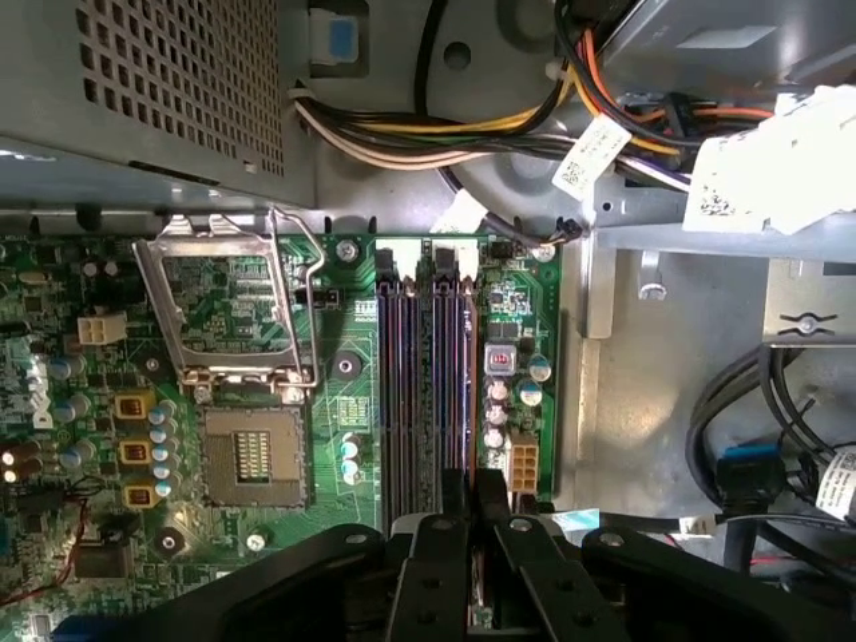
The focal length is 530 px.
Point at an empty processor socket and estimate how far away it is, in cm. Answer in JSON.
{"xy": [254, 462], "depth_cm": 20.9}
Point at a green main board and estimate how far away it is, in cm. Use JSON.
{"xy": [80, 443], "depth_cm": 20.8}
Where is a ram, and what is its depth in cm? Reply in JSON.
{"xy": [471, 401], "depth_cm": 19.5}
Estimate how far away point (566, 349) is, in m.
0.209
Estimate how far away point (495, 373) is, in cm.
19.4
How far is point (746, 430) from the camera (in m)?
0.220
